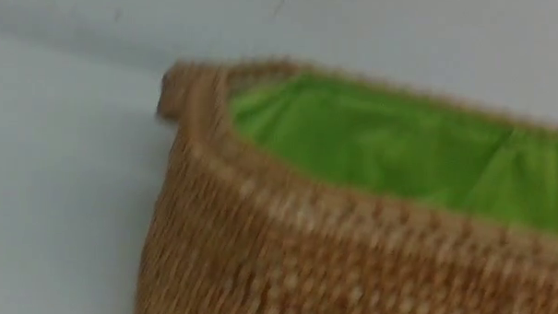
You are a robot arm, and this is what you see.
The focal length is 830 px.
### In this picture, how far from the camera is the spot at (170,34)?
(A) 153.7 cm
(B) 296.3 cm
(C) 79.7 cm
(C)

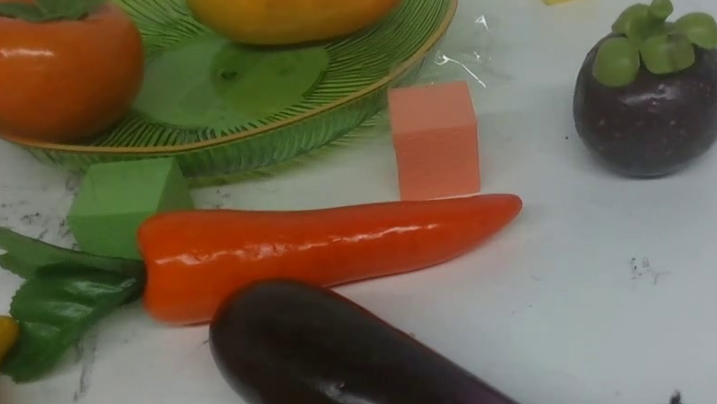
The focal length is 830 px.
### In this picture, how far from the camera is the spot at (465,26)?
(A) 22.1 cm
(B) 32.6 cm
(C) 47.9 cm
(C)

